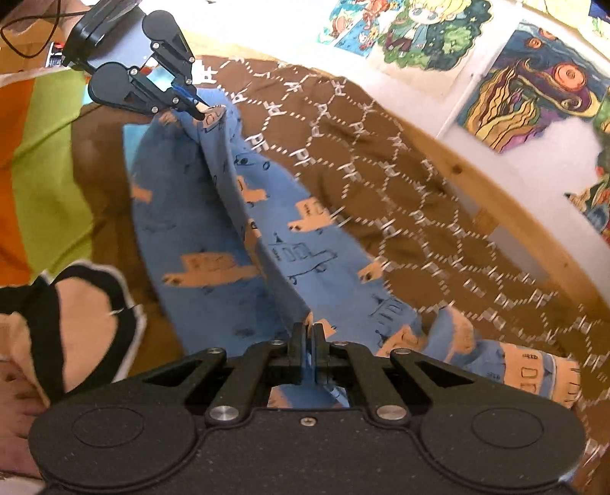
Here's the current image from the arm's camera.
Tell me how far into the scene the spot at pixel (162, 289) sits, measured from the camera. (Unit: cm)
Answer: Looks like 20.1cm.
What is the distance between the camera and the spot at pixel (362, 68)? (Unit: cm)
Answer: The depth is 65.2cm.
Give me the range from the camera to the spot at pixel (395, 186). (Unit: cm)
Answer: Estimated at 45.0cm.
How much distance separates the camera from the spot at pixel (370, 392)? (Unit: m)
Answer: About 0.063m from the camera.
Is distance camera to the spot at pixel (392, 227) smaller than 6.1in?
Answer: No.
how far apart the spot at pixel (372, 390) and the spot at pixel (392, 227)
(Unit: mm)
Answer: Around 339mm.
